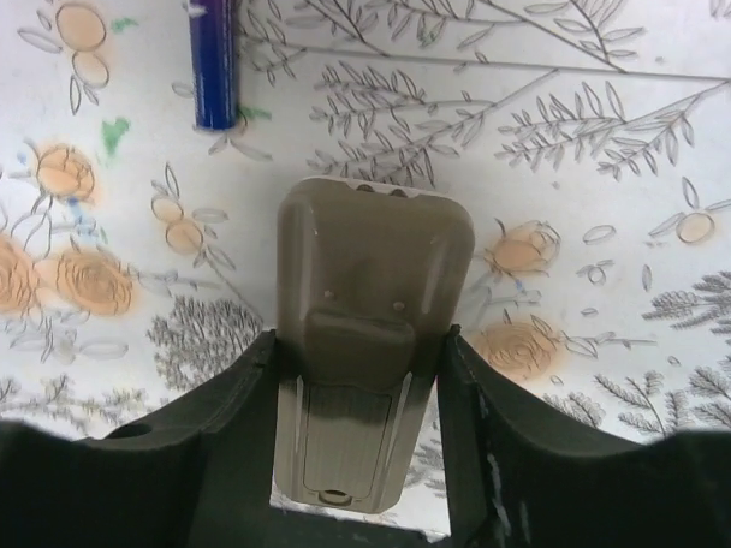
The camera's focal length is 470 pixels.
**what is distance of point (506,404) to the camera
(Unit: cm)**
8.8 centimeters or so.

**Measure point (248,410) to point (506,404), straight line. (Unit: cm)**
Approximately 5.0 centimeters.

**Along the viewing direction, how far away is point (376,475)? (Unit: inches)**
Point (376,475) sits about 6.2 inches away.

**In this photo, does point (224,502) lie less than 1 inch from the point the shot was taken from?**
no

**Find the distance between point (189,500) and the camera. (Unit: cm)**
Estimated at 6.1 centimeters.

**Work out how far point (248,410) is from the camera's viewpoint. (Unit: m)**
Around 0.092 meters.

